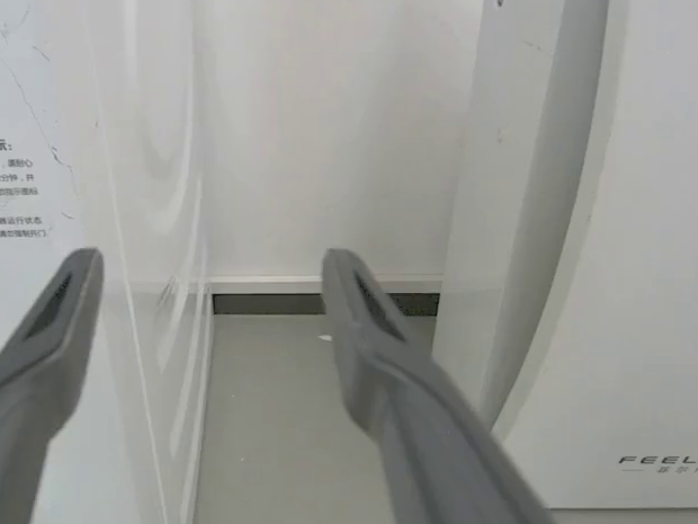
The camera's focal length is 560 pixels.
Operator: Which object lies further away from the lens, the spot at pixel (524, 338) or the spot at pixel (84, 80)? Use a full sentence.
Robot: Between the spot at pixel (524, 338) and the spot at pixel (84, 80), the greater distance from the camera belongs to the spot at pixel (524, 338).
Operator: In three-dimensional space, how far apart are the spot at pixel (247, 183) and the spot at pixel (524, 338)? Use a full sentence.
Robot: The distance of the spot at pixel (247, 183) from the spot at pixel (524, 338) is about 40.8 cm.
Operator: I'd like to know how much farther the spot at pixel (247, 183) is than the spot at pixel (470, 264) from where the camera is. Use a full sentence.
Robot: Seen from the camera, the spot at pixel (247, 183) lies further off than the spot at pixel (470, 264) by about 16.3 cm.
